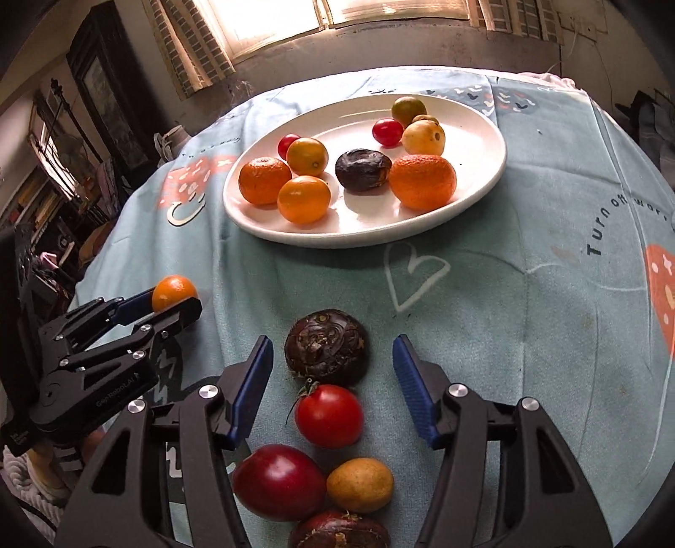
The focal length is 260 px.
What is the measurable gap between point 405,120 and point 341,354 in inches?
9.27

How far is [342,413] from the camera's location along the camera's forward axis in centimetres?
9.7

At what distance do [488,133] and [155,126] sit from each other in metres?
1.708

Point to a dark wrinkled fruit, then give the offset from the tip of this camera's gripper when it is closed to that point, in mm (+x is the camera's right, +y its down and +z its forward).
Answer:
(325, 348), offset (-5, -2, -10)

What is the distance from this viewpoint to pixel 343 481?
8.0 centimetres

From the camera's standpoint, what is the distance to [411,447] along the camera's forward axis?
0.096 metres

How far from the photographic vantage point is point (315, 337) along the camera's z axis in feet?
0.409

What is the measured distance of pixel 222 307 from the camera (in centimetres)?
16.5

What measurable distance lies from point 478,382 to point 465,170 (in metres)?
0.162

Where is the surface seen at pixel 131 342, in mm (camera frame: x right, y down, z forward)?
(-110, 37, 105)

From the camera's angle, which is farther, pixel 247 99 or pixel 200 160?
pixel 247 99

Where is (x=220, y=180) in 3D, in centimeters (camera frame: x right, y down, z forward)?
(-13.9, -11.5, 27.9)

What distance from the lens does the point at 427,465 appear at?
88mm

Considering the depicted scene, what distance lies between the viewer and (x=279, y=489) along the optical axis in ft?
0.246

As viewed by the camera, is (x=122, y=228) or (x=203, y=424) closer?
(x=203, y=424)

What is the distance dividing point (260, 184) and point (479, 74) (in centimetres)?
48.5

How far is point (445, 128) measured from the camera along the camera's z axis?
0.221 metres

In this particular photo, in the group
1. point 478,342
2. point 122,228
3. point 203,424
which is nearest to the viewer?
point 203,424
